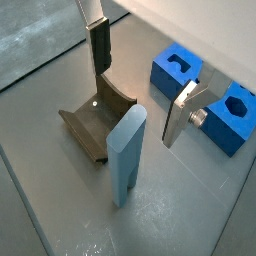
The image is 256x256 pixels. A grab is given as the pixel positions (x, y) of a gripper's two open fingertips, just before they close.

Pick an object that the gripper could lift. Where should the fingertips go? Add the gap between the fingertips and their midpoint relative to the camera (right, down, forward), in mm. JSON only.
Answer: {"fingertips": [[108, 172], [146, 124]], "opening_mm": 67, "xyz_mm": [4, 17, 187]}

